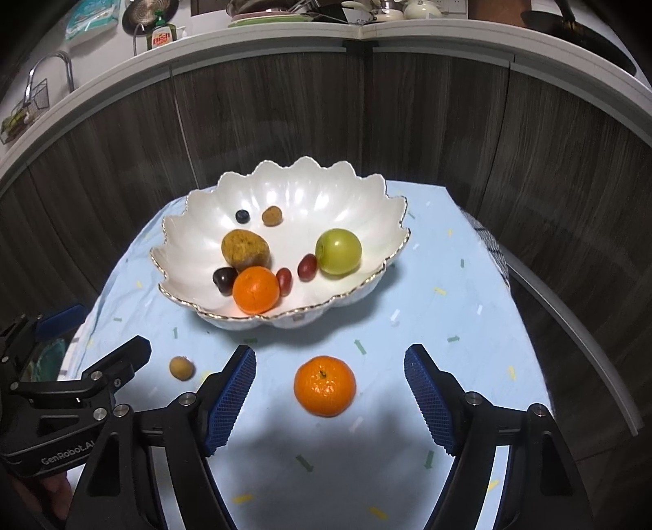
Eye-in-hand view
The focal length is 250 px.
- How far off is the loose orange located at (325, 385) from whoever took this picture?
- 0.162 m
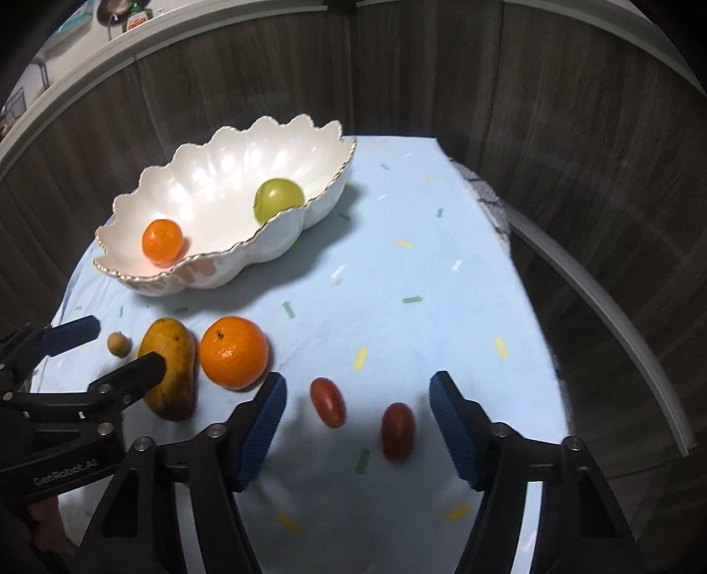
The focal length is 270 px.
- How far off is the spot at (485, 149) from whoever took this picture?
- 0.320 m
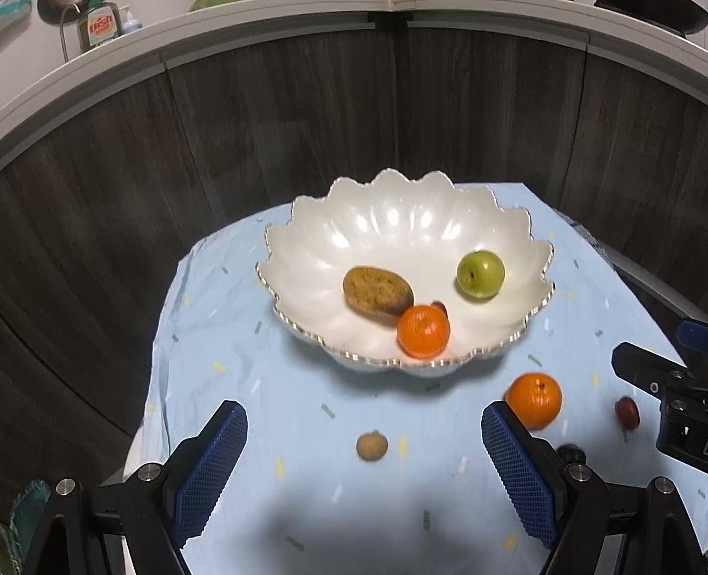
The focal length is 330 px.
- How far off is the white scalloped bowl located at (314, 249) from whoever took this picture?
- 0.373 m
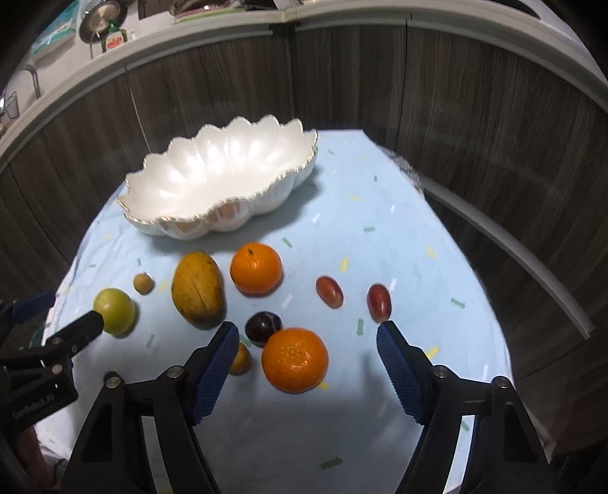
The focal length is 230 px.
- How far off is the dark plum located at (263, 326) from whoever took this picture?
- 0.161 m
